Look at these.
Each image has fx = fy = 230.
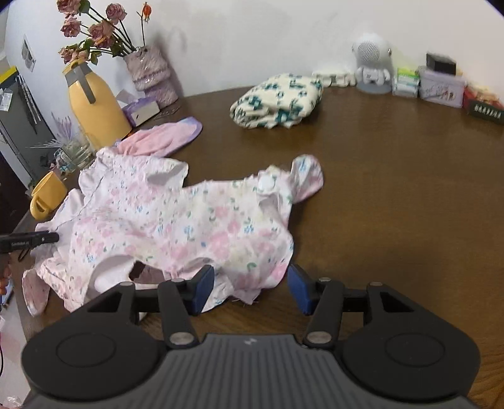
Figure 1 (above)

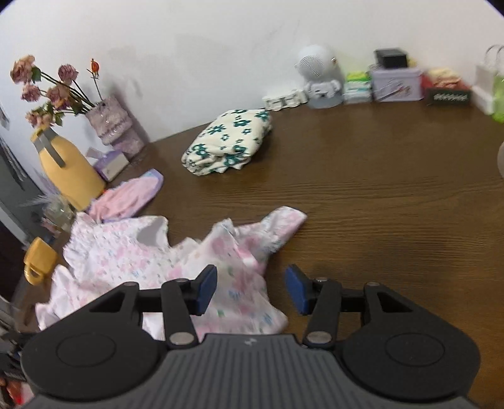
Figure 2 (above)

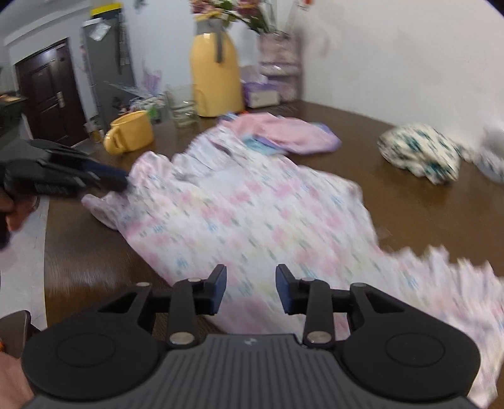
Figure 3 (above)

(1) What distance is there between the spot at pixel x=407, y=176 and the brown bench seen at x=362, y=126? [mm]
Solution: 243
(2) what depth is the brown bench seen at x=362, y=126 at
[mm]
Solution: 509
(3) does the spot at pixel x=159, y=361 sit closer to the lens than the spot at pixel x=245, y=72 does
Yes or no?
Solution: yes
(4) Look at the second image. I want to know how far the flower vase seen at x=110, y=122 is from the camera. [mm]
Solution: 640
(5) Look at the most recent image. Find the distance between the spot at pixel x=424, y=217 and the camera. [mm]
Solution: 244
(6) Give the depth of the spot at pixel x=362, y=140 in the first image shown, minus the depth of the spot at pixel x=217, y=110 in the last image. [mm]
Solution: -309
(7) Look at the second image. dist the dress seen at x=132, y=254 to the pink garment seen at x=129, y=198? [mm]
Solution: 202
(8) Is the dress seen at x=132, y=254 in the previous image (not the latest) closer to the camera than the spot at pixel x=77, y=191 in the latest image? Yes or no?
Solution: no
